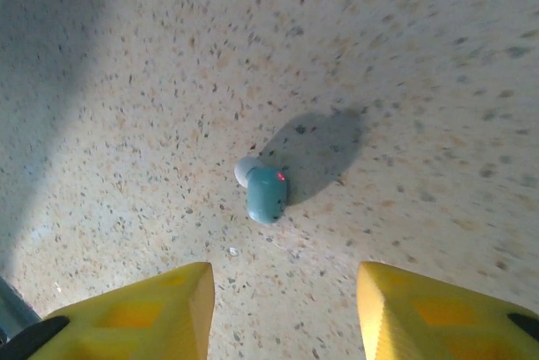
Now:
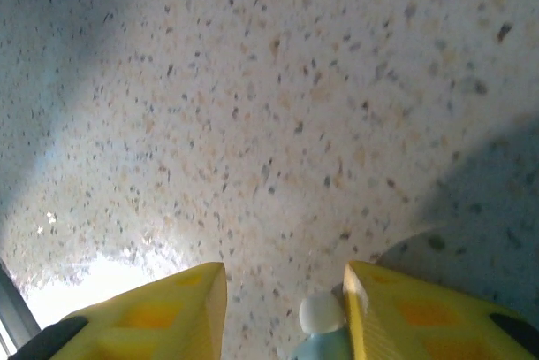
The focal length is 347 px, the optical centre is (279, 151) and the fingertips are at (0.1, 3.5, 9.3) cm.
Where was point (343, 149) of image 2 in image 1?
[241, 92]
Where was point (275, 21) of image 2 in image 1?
[190, 27]
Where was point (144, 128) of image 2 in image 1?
[118, 127]
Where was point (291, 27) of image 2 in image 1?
[199, 28]
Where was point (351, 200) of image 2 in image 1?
[251, 122]
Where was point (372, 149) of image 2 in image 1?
[256, 86]
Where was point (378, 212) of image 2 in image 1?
[267, 123]
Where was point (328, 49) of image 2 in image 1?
[221, 34]
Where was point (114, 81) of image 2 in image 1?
[93, 100]
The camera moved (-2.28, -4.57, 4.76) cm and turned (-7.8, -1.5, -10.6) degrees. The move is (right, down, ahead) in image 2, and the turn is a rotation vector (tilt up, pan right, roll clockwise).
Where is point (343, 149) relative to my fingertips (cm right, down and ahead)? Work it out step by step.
In image 1: (241, 92)
Lens distortion: small
Corrected for the turn = (241, 92) rotated by (7.8, 1.5, 10.6) degrees = (265, 37)
Parallax in y = 37 - 149 = -112 px
Pixels from centre = 37 - 151 = -114 px
Depth = (focal length * move down - pixels from centre * move ahead) / parallax = (347 * (-4.57) - (-114) * 4.76) / (-112) = (-1585.79 - (-542.64)) / (-112) = -1043.15 / (-112) = 9.3 cm
Right of the camera = (x - centre x) * depth / focal length = (343 - 279) * 9.3 / 347 = 1.7 cm
Down from the camera = (y - centre y) * depth / focal length = (149 - 151) * 9.3 / 347 = -0.1 cm
From the fingertips = (right, down, depth) - fingertips = (1.7, -0.1, 9.3) - (0.1, 3.5, 9.3) = (1.6, -3.6, 0.0) cm
Between the fingers? no
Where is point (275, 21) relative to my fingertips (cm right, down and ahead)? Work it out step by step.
In image 1: (190, 27)
Lens distortion: small
Corrected for the turn = (190, 27) rotated by (7.8, 1.5, 10.6) degrees = (224, -43)
Parallax in y = -43 - 21 = -64 px
Pixels from centre = -43 - 151 = -194 px
Depth = (focal length * move down - pixels from centre * move ahead) / parallax = (347 * (-4.57) - (-194) * 4.76) / (-64) = (-1585.79 - (-923.44)) / (-64) = -662.35 / (-64) = 10.3 cm
Right of the camera = (x - centre x) * depth / focal length = (275 - 279) * 10.3 / 347 = -0.1 cm
Down from the camera = (y - centre y) * depth / focal length = (21 - 151) * 10.3 / 347 = -3.9 cm
From the fingertips = (right, down, depth) - fingertips = (-0.1, -3.9, 10.3) - (0.1, 3.5, 9.3) = (-0.2, -7.4, 1.0) cm
Between the fingers? no
